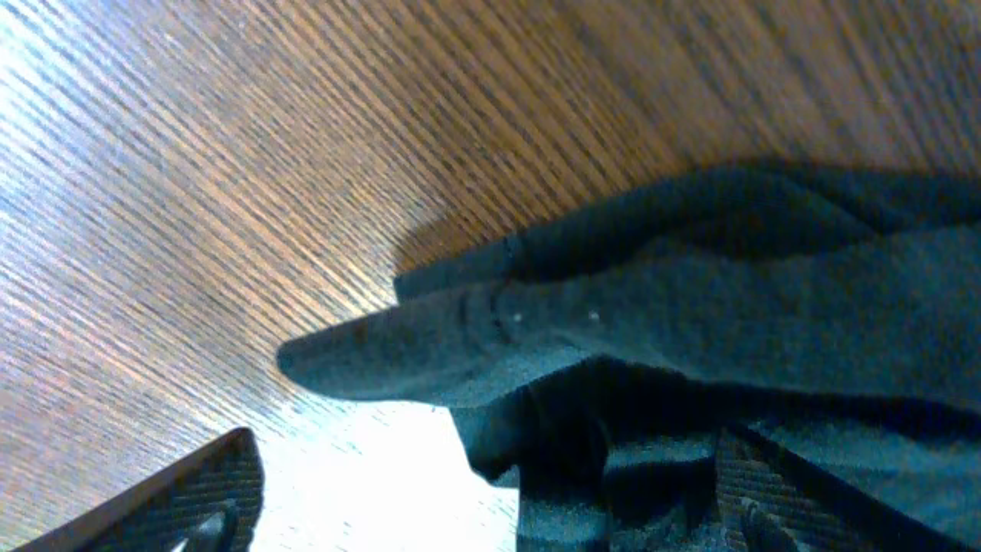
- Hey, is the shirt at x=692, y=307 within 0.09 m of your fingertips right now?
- Yes.
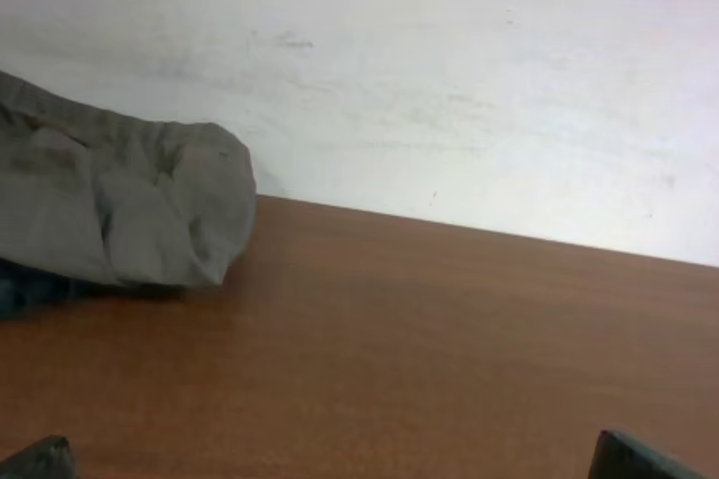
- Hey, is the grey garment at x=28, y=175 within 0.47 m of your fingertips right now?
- Yes.
